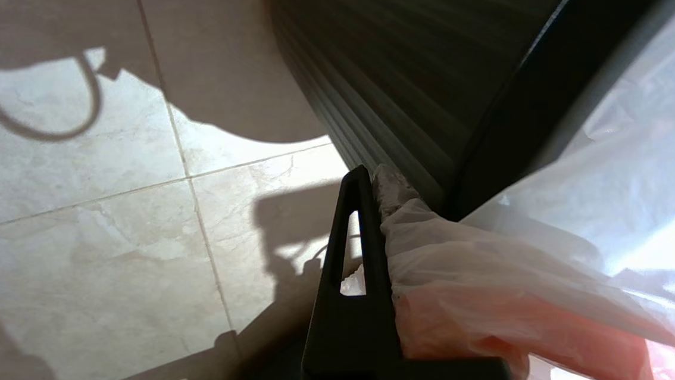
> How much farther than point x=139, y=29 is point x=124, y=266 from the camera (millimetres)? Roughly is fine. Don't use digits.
one hundred fourteen millimetres
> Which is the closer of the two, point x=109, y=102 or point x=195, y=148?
point x=109, y=102
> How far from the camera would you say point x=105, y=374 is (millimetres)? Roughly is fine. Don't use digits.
five hundred four millimetres
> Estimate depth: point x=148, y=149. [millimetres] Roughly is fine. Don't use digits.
three hundred seventy-three millimetres
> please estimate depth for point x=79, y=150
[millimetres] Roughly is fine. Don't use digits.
three hundred forty-four millimetres
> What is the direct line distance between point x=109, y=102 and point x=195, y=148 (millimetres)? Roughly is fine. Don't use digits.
eighty-six millimetres
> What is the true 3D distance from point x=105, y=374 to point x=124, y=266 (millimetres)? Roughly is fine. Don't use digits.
one hundred eighty-eight millimetres
